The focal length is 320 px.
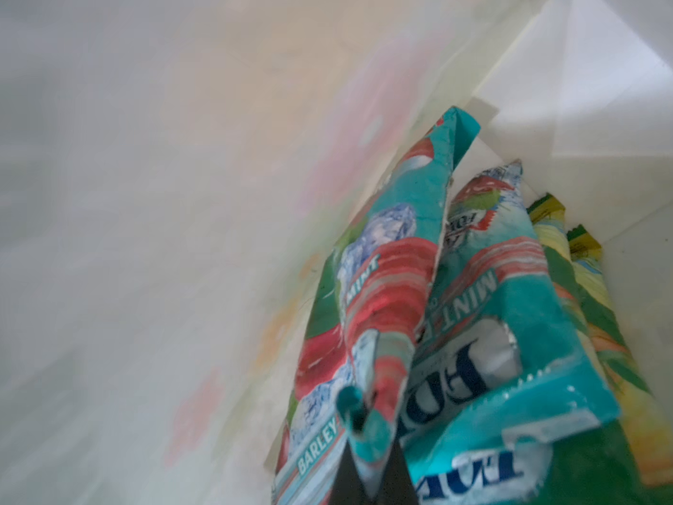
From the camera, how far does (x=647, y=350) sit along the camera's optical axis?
0.143m

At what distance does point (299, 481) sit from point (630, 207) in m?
0.199

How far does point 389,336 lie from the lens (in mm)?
87

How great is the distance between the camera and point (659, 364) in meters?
0.139

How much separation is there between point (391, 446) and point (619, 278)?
0.164 meters

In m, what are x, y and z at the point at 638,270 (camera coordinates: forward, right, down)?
(0.151, 0.158, 0.009)

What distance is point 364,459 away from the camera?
0.242 feet

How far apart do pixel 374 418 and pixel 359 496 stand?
0.051ft

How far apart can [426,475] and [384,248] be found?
6.7cm

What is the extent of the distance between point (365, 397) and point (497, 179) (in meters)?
0.125

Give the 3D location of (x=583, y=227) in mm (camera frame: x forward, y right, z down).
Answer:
(170, 143, -13)

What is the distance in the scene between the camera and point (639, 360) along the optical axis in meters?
0.145

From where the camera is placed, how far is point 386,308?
0.091m

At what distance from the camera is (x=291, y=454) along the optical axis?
0.113 m

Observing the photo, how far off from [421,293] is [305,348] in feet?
0.195

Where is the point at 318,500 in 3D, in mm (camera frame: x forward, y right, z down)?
(95, -5, 67)

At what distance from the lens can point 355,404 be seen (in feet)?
0.267

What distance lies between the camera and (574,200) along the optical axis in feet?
0.574
